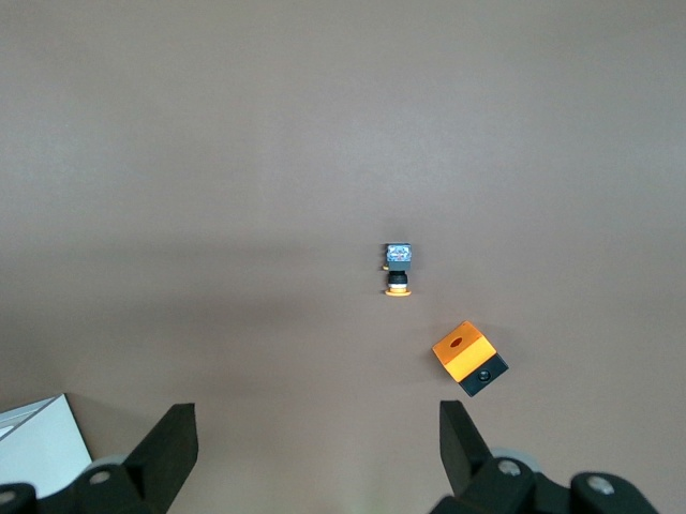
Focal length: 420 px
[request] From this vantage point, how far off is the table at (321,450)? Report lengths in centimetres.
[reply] Approximately 68.0 centimetres.
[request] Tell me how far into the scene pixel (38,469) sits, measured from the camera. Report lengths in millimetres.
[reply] Looks like 555 millimetres.
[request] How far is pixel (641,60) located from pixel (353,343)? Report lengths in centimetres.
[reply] ~59.4 centimetres
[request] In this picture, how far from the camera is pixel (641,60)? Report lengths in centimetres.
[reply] 59.4 centimetres, roughly.
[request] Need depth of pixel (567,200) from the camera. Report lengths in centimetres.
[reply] That's 62.5 centimetres.
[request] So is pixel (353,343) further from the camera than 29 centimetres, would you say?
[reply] Yes.
